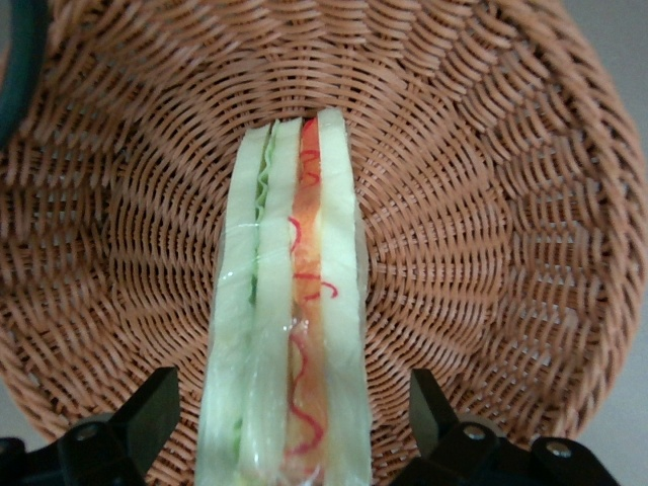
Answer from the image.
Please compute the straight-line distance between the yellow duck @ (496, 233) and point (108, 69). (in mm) I can't see the yellow duck here.
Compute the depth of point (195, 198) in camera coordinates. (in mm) ~202 mm
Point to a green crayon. This image doesn't seem to have a green crayon in it.
